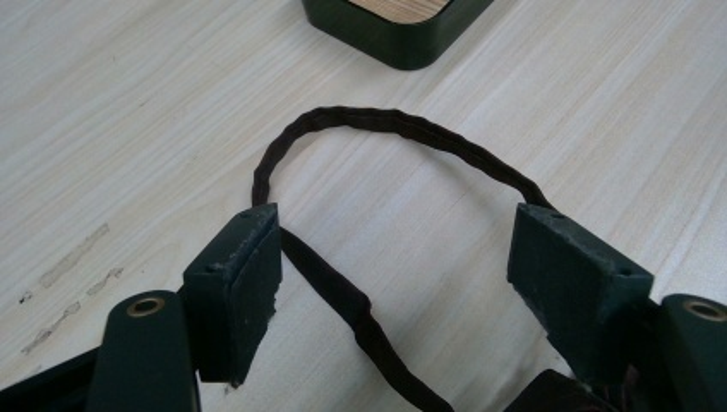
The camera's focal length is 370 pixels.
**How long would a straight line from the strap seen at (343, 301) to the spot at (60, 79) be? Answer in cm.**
About 23.8 centimetres

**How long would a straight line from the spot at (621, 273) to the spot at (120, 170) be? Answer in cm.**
About 22.4 centimetres

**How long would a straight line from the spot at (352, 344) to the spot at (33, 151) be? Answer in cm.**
About 21.6 centimetres

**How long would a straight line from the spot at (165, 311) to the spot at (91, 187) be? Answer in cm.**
About 17.5 centimetres

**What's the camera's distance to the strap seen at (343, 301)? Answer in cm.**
About 15.5 centimetres

